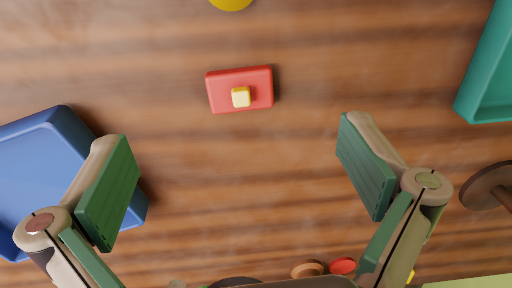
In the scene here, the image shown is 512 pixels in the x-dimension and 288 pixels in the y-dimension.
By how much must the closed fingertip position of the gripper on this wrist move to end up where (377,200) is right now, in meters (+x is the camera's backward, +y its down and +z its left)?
(0.031, 0.021, -0.053)

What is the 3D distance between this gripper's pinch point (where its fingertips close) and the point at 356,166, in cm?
5.4

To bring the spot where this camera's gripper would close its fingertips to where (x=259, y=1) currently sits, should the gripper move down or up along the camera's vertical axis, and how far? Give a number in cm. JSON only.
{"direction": "up", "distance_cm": 11.3}

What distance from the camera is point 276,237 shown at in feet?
1.380

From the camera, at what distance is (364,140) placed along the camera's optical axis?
0.113 metres

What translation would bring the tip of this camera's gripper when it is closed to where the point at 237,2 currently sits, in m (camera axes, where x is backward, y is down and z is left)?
(-0.086, -0.109, 0.005)

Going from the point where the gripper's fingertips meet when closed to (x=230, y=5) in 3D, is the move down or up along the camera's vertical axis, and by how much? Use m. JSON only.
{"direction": "up", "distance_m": 0.107}

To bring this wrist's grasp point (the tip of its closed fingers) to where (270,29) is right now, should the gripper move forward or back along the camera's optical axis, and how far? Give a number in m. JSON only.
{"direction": "forward", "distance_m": 0.106}

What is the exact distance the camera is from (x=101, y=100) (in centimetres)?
26.7

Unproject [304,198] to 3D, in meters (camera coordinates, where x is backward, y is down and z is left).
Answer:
(-0.375, 0.071, -0.063)

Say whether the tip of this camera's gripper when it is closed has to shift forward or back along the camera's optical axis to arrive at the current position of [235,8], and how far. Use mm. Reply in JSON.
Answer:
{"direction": "forward", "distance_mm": 88}

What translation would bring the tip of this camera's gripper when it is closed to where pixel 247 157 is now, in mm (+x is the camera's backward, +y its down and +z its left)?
(-188, 16, 1)

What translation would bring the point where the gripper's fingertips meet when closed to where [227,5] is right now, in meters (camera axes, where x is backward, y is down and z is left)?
(-0.086, -0.107, 0.013)

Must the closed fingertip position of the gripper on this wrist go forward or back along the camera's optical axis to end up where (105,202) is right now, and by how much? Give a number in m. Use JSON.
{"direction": "back", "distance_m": 0.032}

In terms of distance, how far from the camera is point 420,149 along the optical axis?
1.119ft

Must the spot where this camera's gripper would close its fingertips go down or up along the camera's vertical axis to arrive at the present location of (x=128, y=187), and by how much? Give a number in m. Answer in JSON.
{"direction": "down", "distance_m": 0.020}

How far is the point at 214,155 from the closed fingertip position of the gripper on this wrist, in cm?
18.6

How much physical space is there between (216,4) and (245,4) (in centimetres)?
2.2
